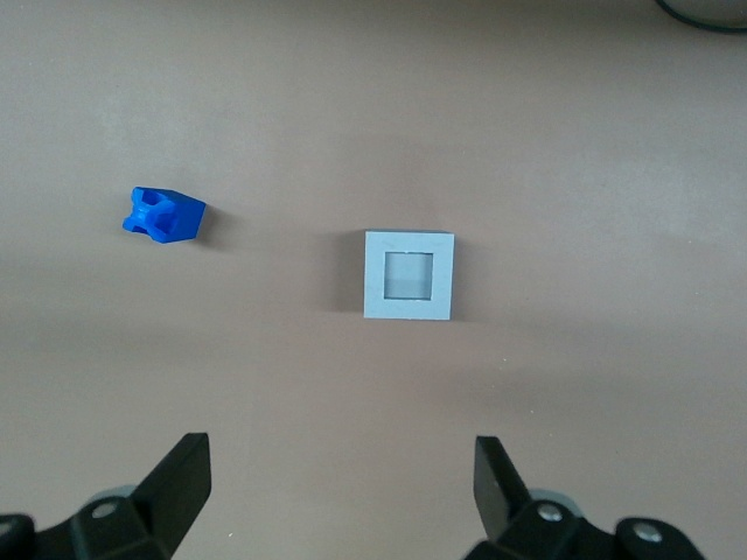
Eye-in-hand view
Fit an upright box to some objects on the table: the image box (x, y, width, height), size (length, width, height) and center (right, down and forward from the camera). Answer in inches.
1. blue plastic block: [123, 187, 84, 57]; [2.1, 2.0, 3.7]; [-8.7, -2.8, 19.2] in

